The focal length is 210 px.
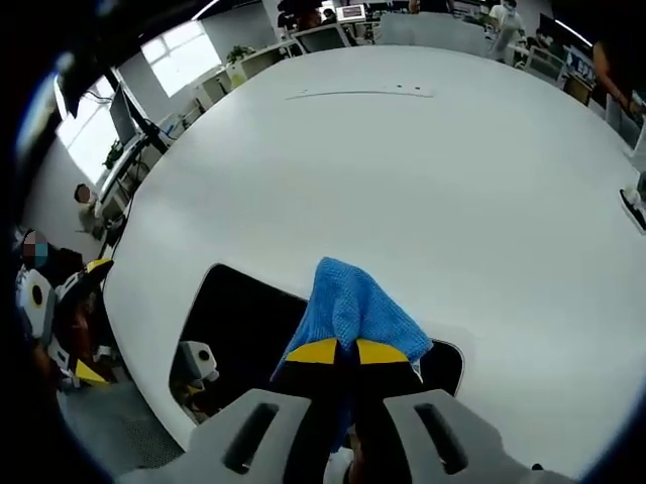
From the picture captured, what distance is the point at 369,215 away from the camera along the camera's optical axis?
178mm

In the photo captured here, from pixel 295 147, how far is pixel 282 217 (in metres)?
0.114

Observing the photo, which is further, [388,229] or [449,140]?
[449,140]

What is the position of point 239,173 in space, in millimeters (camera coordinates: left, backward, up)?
(128, -259, 98)

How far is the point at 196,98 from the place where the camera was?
3.037 meters

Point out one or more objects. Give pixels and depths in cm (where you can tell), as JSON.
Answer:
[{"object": "table", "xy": [424, 171], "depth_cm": 18.8}, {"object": "mirror", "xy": [237, 323]}, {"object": "cleaning cloth", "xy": [354, 303], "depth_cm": 12.0}]

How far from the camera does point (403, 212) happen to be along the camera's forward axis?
17.2 cm

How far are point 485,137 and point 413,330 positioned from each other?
0.257 metres

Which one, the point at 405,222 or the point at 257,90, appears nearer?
the point at 405,222

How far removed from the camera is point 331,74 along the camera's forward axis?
15.79 inches

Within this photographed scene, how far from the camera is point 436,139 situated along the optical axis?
208 mm

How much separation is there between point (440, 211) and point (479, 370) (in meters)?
0.132

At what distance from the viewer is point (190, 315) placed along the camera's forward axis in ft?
0.555

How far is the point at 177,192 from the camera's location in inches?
11.77

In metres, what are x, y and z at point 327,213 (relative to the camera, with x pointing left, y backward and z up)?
(0.005, -0.190, 0.029)

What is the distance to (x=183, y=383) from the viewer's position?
0.135 m

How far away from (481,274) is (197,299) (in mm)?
253

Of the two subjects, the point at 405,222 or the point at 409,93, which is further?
the point at 409,93
